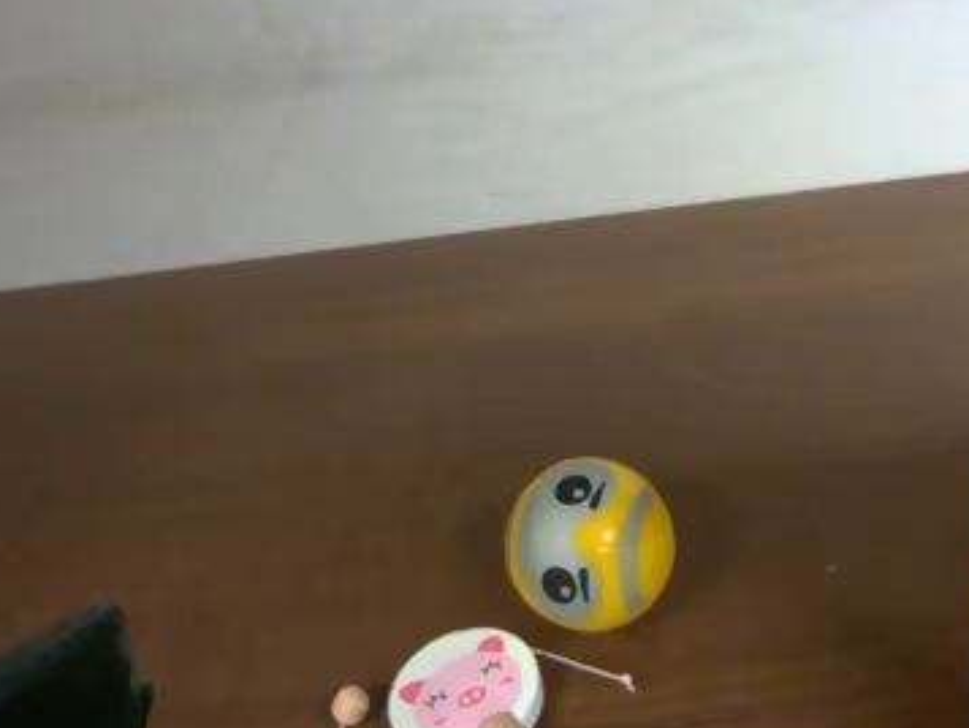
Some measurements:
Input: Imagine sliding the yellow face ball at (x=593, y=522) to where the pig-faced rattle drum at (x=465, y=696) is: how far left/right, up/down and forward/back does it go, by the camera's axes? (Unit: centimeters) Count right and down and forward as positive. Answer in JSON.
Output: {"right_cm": -4.1, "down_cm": 5.6, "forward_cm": 0.0}
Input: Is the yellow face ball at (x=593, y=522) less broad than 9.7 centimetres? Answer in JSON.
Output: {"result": true}
